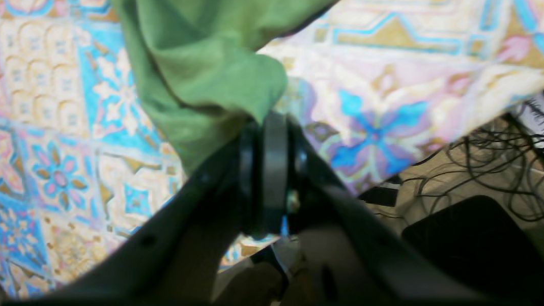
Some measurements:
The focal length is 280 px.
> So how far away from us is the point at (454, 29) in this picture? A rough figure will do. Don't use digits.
five inches
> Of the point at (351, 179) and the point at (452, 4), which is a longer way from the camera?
the point at (351, 179)
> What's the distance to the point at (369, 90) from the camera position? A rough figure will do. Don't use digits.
six inches
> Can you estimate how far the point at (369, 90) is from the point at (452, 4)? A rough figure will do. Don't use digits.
two inches
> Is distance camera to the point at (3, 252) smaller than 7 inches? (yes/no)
no
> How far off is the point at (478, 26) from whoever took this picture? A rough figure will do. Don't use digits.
five inches
